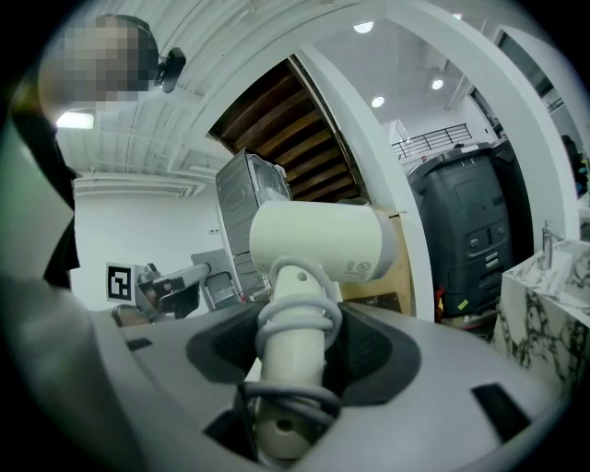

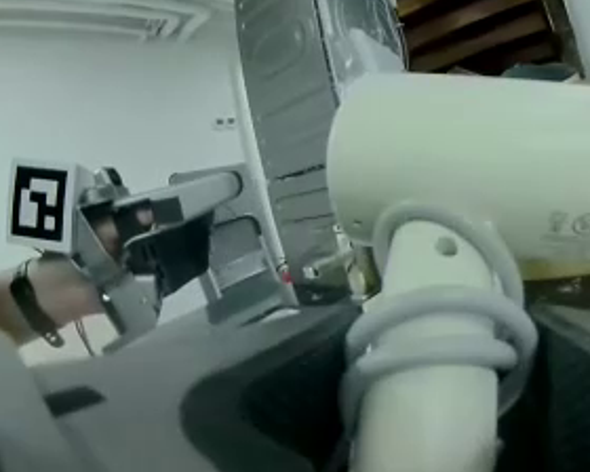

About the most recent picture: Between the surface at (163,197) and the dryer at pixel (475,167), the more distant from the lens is the surface at (163,197).
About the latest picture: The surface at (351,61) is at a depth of 3.2 ft.
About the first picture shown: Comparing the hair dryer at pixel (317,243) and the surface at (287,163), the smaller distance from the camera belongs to the hair dryer at pixel (317,243).
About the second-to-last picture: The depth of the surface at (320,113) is 4.2 ft.
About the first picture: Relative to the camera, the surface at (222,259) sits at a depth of 7.8 ft.
